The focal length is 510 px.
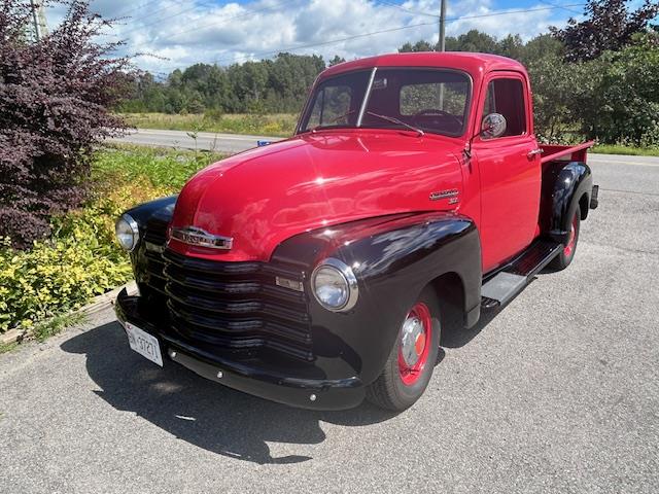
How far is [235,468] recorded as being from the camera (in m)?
2.44

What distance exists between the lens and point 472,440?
2.60 m

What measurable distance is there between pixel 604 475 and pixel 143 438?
227 cm

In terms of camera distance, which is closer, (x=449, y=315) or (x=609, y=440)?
(x=609, y=440)

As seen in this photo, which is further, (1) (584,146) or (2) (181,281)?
(1) (584,146)

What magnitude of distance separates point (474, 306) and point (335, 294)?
120 cm

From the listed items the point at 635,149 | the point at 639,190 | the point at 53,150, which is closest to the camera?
the point at 53,150

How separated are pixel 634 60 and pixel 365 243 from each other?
1943cm

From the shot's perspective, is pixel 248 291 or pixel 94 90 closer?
pixel 248 291

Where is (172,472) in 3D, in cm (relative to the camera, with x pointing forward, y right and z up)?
(240, -75, -107)

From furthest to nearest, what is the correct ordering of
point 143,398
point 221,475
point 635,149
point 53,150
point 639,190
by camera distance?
point 635,149 → point 639,190 → point 53,150 → point 143,398 → point 221,475

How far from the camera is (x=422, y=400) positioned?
2961 millimetres

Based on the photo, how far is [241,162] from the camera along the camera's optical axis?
9.62 feet

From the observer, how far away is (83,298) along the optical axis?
4.26 meters

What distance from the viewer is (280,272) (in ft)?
7.85

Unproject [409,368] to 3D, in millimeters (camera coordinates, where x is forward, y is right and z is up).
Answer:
(2871, 453, -692)

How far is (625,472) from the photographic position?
7.66 feet

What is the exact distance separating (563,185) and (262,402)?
3.52 m

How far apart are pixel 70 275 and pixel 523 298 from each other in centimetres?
383

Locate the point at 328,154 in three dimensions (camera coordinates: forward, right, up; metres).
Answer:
(3.01, 0.00, 0.55)

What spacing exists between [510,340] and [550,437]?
1151mm

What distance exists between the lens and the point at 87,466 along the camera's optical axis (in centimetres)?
246

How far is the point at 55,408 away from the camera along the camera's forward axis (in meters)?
2.96
